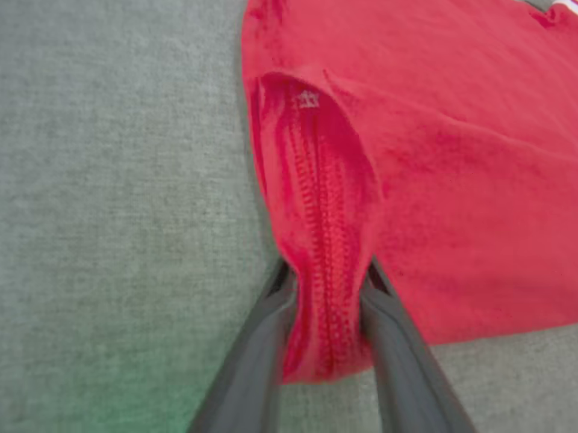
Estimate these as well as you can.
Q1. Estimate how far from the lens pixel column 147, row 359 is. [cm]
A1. Depth: 7.6 cm.

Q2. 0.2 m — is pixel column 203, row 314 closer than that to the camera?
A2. yes

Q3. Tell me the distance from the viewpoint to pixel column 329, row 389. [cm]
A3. That's 8.4 cm.

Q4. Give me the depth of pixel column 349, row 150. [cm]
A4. About 10.0 cm.

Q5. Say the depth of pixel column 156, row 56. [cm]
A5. Estimated at 10.3 cm.

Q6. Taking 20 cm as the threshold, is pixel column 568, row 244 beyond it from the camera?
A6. no

